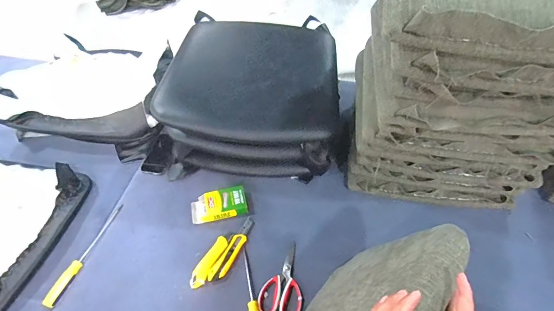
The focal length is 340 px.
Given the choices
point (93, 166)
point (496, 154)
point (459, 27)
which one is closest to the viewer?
point (459, 27)

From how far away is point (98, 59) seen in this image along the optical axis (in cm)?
136.2

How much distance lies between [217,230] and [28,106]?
846 mm

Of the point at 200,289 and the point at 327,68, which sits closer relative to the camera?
the point at 200,289

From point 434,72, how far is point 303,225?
523mm

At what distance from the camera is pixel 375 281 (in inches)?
21.85

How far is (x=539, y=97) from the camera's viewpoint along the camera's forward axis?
592 mm

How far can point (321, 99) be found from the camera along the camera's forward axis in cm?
98.0

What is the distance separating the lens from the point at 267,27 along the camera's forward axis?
3.429ft

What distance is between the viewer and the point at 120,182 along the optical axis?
1.089 m

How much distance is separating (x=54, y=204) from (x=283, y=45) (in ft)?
2.719

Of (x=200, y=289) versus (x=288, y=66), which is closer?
(x=200, y=289)

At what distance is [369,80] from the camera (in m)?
0.858

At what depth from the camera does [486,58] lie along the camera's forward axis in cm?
54.0

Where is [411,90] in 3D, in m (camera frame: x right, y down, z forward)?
(0.253, -0.121, 0.631)

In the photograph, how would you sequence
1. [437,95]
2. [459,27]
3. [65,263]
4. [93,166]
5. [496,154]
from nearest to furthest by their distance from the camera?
[459,27]
[437,95]
[496,154]
[65,263]
[93,166]

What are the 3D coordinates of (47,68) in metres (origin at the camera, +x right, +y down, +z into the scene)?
(-0.915, -0.348, 1.340)

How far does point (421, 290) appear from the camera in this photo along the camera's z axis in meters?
0.457

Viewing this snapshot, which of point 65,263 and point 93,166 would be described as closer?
point 65,263

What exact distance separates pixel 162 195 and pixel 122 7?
1678 mm

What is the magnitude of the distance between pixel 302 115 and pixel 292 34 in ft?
0.911

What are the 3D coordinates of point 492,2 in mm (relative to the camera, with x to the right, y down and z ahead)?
(339, -240, 528)

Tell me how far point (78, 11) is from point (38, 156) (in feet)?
3.676
